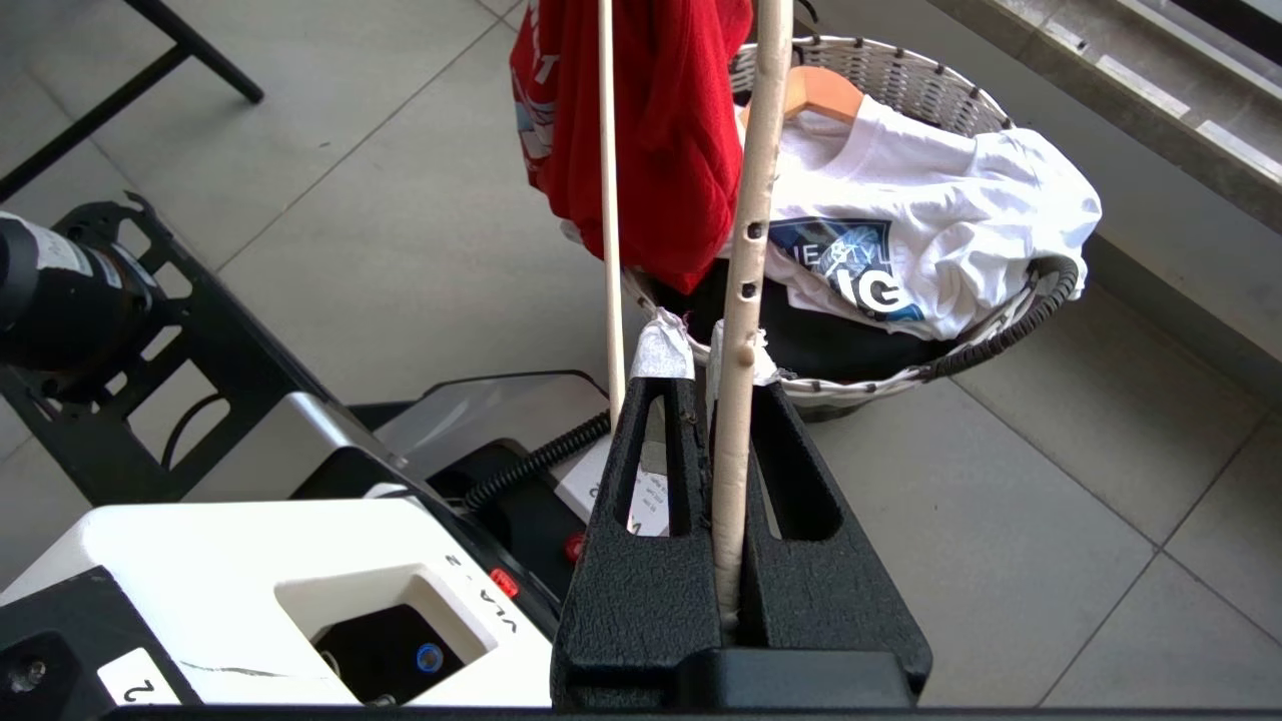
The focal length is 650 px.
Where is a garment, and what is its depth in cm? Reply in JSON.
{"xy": [918, 211], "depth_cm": 54.9}
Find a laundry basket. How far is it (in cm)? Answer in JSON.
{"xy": [901, 78], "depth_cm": 61.8}
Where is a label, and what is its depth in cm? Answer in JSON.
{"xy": [131, 677], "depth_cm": 15.8}
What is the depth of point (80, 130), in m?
0.90
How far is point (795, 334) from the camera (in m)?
0.57
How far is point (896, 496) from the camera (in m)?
0.82
